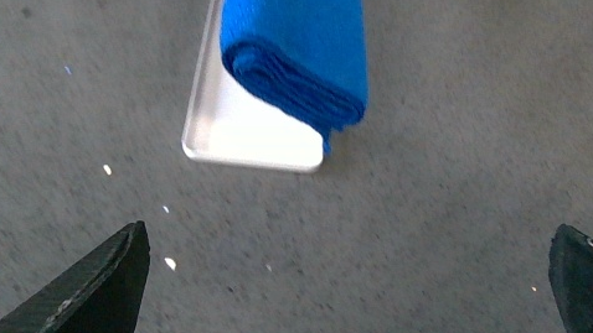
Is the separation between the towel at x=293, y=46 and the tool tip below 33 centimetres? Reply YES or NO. YES.
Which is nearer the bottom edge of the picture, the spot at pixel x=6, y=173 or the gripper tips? The gripper tips are closer to the bottom edge than the spot at pixel x=6, y=173.
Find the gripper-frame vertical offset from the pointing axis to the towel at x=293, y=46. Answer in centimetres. Go 2.2 centimetres down.
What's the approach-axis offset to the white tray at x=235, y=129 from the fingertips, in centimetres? 27.2 centimetres along the approach axis.
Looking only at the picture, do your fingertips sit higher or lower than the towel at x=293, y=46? The fingertips are lower in the picture.
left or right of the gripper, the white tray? From what I can see, left.
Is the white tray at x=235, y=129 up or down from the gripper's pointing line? Move the gripper down.
